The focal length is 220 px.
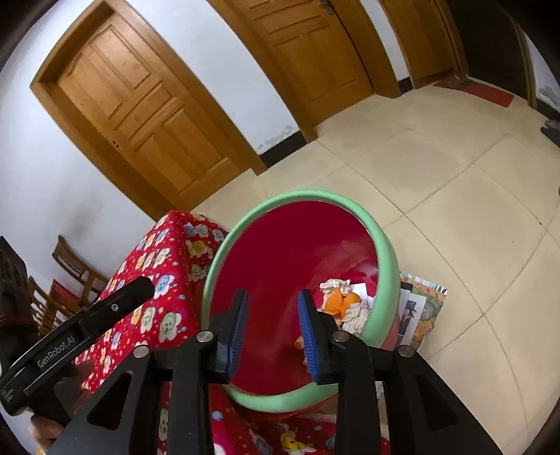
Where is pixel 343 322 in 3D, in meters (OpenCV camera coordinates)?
(0.119, 0.145, 0.345)

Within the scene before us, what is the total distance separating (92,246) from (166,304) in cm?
209.2

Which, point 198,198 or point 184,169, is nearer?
point 184,169

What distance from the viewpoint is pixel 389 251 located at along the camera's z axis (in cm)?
15.7

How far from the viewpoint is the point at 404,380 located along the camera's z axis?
0.052m

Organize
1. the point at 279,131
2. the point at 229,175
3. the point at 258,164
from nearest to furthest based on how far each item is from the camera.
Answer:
the point at 279,131 < the point at 258,164 < the point at 229,175

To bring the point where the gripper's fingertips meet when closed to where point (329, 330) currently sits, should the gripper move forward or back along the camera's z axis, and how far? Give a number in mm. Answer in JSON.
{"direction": "back", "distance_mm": 42}

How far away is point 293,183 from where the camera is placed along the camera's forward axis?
1.271m

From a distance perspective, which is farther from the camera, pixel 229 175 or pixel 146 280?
pixel 229 175

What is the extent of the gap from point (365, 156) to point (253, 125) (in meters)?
0.755

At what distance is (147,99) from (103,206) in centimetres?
92.0

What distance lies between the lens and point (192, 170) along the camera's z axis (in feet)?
5.288

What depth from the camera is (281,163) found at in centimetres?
148.2

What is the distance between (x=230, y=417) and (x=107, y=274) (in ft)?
8.010

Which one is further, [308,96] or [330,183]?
[308,96]

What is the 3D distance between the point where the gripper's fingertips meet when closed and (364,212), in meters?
0.119

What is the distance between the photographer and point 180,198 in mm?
1737

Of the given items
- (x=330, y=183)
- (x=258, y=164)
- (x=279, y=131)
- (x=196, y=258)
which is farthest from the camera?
(x=258, y=164)

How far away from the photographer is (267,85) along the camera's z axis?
1140mm

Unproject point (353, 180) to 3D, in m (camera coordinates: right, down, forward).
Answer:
(0.399, -0.301, 1.023)

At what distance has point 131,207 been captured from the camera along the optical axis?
4.762 ft

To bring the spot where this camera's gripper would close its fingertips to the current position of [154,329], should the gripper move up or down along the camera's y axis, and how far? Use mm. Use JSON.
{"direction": "down", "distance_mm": 72}

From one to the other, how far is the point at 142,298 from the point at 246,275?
207 mm

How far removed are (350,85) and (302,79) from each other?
45.3 cm

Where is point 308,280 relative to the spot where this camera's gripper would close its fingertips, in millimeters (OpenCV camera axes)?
(60, 40, 264)

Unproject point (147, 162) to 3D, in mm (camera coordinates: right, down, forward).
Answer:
(-1036, -621, 1454)

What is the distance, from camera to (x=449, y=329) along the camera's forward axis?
1.429 feet
